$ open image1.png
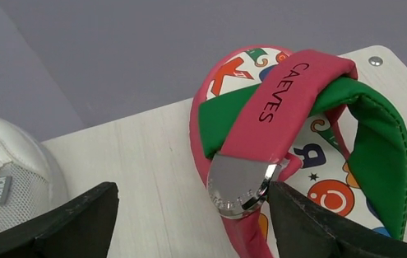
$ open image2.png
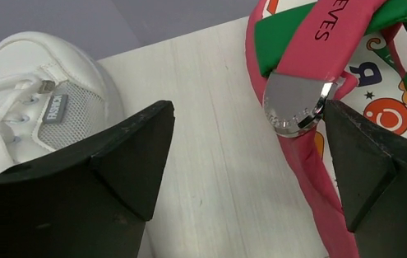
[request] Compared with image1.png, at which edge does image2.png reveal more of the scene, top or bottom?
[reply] bottom
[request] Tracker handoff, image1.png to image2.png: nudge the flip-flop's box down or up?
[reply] up
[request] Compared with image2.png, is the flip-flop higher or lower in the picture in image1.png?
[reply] lower
